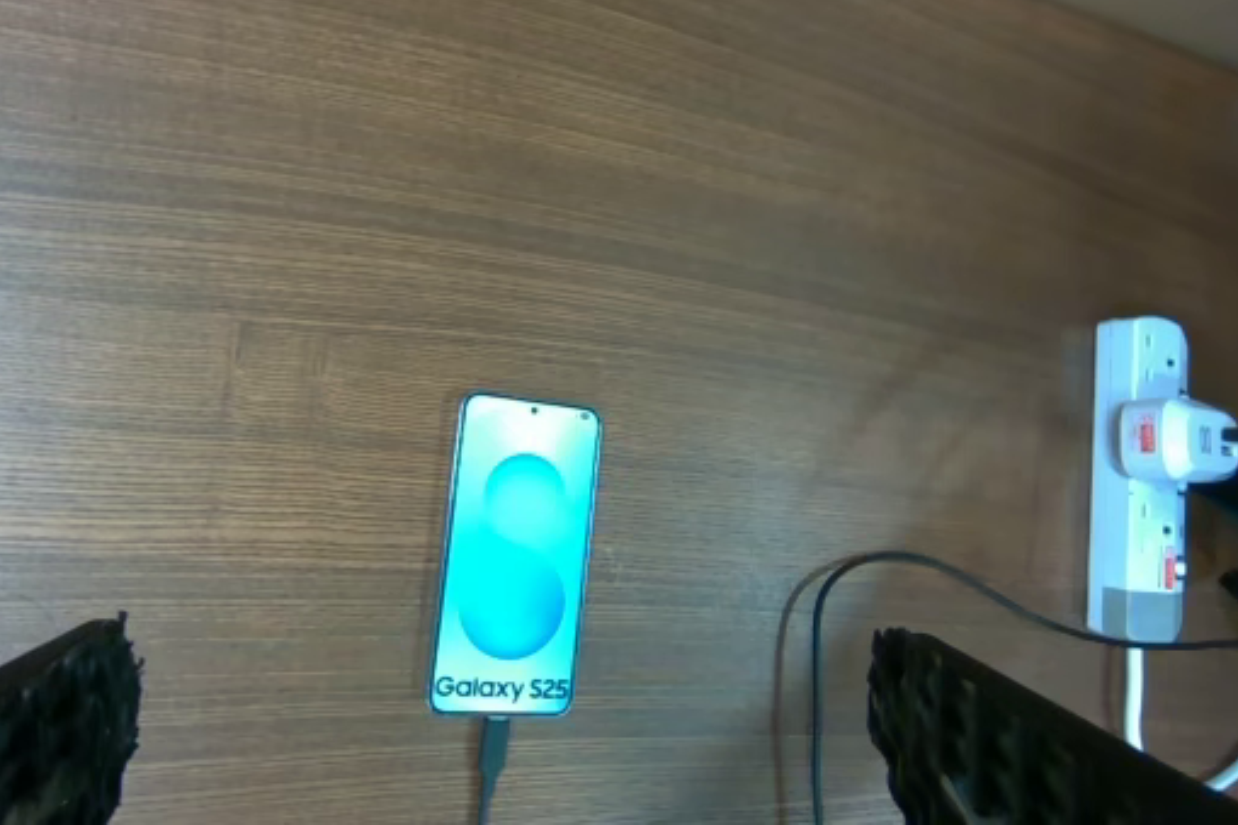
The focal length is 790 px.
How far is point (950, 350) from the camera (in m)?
0.48
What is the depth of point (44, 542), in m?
0.31
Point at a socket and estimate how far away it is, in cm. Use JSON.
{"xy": [1142, 530], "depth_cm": 48.9}
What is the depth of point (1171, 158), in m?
0.56
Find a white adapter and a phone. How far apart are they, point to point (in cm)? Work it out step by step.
White adapter: at (1176, 440), depth ≈ 46.0 cm
Phone: at (518, 554), depth ≈ 36.7 cm
Difference across the image ≈ 39.2 cm
Depth difference = 46.0 - 36.7 = 9.3 cm
Straight-line distance = sqrt(difference across the image^2 + depth difference^2) = sqrt(39.2^2 + 9.3^2) = 40.3 cm
